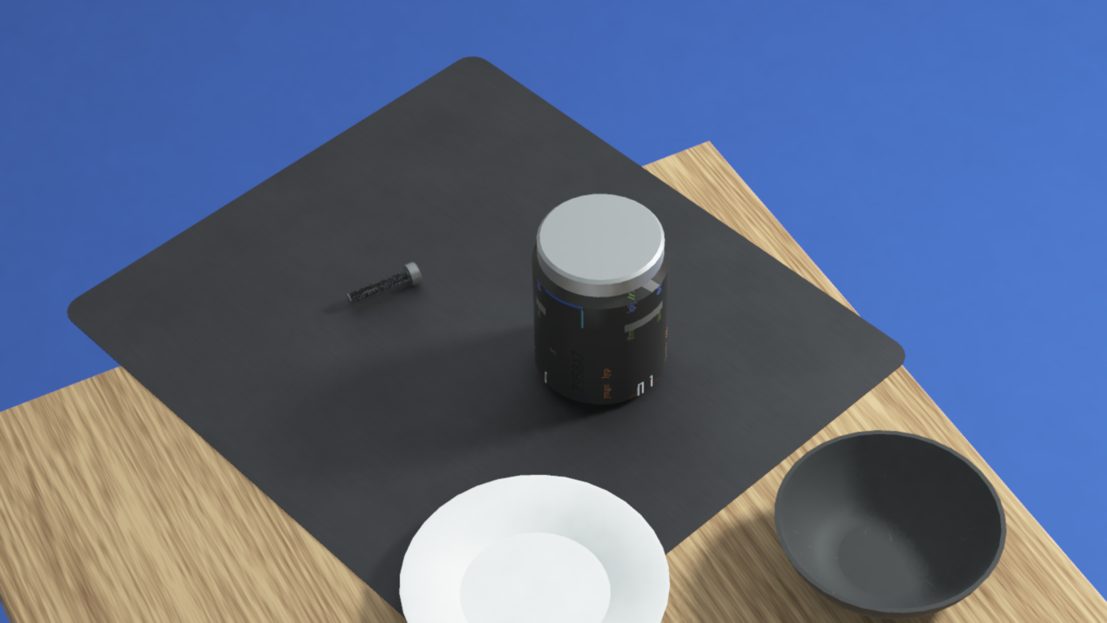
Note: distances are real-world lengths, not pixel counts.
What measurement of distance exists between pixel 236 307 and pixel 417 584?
275 millimetres

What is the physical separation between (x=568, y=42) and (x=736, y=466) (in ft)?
4.22

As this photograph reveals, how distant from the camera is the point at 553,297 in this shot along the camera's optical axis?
1.42 m

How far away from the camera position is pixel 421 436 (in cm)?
146.3

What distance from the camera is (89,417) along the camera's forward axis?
4.854 feet

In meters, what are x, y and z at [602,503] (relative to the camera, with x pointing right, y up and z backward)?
(0.030, -0.117, -1.406)

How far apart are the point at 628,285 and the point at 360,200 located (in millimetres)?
283

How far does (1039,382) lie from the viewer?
229.3cm

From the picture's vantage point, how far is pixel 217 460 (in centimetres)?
145.3

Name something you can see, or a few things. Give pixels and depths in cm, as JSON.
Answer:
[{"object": "bowl", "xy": [889, 523], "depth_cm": 140.6}]

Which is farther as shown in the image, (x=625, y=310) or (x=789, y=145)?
(x=789, y=145)

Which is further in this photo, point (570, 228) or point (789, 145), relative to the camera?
point (789, 145)

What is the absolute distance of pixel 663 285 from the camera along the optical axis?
1.43m

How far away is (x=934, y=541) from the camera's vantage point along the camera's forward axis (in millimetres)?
1395

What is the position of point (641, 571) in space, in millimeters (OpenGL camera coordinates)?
(52, -155, -1373)

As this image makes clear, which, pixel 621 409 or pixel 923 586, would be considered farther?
pixel 621 409

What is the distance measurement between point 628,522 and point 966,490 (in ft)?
0.67

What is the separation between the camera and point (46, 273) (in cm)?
241.7
